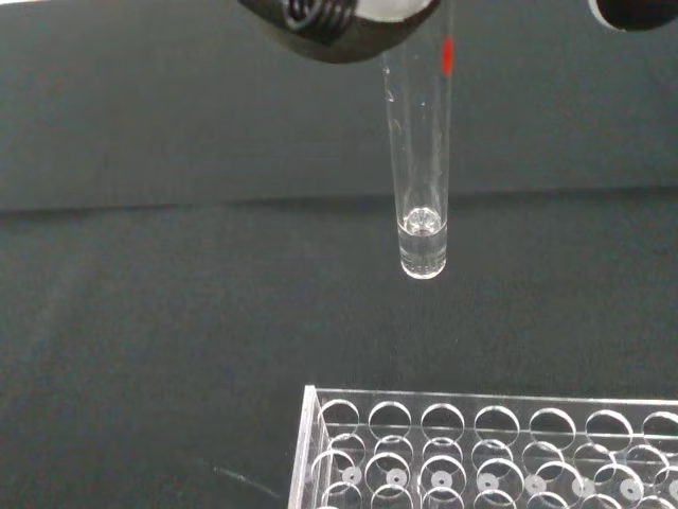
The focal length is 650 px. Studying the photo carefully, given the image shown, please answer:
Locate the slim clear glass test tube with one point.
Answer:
(423, 180)

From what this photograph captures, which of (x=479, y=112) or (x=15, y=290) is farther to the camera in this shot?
(x=479, y=112)

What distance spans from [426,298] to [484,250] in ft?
0.18

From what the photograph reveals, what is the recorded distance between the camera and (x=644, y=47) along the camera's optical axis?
571 mm

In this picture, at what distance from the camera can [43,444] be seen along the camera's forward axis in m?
0.39

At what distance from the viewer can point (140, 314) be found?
0.45 meters

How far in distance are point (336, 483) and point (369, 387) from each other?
2.52 inches

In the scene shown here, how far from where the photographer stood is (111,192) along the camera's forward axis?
52.9 cm

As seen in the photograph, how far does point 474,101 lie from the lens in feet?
1.81

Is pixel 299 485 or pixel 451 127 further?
pixel 451 127

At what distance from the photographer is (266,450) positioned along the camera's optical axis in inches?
14.59

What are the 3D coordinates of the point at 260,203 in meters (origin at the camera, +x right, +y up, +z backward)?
(-0.064, 0.041, -0.501)

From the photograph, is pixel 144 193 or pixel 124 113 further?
pixel 124 113

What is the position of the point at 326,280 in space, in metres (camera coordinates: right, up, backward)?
(-0.010, -0.017, -0.445)

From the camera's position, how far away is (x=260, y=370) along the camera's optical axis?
1.328ft

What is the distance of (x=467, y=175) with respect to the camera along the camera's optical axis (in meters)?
0.49

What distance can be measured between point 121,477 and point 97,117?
356mm
